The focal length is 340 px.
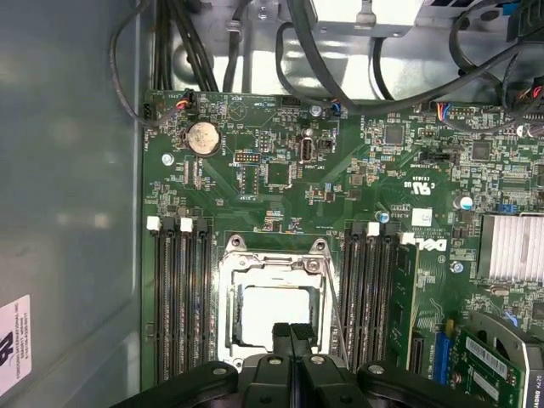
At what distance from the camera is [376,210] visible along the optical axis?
224 mm

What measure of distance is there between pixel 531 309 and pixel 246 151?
0.734ft

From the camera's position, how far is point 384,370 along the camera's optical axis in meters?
0.105

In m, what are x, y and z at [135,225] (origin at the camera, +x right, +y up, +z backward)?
(-0.088, -0.011, -0.218)

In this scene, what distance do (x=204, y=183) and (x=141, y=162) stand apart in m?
0.044

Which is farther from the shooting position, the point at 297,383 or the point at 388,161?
the point at 388,161

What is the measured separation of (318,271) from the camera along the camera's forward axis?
0.223 m

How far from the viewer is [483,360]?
185 millimetres

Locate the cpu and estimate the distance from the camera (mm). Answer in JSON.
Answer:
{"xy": [264, 313], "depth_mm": 221}

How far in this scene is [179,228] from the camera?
0.218 meters

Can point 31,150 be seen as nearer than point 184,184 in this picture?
Yes

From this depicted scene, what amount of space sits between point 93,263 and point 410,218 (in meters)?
0.193

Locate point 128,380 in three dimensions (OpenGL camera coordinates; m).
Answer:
(-0.096, -0.117, -0.227)

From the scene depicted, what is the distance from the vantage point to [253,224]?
0.738 ft

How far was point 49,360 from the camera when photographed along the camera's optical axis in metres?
0.137

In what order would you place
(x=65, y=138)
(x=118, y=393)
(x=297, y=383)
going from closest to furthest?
(x=297, y=383), (x=65, y=138), (x=118, y=393)

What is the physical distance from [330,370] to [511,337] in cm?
12.6

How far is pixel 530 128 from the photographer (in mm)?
220
